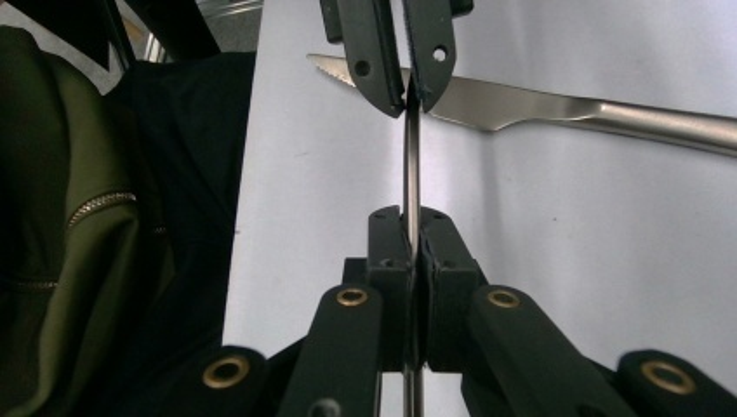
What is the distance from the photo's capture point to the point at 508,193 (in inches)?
5.56

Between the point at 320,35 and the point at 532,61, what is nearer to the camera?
the point at 532,61

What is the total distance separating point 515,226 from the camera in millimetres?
137

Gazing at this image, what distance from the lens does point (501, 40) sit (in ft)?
0.539

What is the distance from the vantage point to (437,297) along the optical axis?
74mm

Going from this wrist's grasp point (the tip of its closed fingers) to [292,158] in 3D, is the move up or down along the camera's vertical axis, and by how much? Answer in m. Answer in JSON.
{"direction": "up", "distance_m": 0.029}

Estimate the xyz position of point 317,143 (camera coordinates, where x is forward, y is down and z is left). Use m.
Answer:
(0.169, -0.029, 0.023)

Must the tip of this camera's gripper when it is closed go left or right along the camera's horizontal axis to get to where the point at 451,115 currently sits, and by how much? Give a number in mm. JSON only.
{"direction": "right", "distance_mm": 25}

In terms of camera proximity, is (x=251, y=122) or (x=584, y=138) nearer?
(x=584, y=138)

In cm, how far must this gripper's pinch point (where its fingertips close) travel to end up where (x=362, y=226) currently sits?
4.0

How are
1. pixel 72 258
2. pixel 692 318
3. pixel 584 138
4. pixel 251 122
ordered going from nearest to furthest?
pixel 692 318 < pixel 584 138 < pixel 251 122 < pixel 72 258

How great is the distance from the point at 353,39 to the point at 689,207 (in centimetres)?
12.4

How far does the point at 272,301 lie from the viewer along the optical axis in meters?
0.149

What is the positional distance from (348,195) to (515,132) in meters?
0.071

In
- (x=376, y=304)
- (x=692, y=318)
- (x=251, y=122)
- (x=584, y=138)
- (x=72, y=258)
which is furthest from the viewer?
(x=72, y=258)

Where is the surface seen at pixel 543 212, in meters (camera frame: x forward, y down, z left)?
(0.136, 0.002, -0.063)

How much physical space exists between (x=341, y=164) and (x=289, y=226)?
35 millimetres

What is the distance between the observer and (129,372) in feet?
0.764

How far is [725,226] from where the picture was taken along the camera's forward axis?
121 millimetres

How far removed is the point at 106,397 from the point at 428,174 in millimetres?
238

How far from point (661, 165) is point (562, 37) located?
0.066 m

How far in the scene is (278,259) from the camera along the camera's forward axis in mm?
154

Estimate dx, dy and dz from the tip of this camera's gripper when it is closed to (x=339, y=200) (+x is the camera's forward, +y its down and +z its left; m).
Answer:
(0.044, -0.010, 0.021)

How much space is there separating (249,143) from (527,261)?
13.1 cm

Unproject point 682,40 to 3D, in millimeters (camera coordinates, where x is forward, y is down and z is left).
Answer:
(145, -65, -121)

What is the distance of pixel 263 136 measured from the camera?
0.178 metres
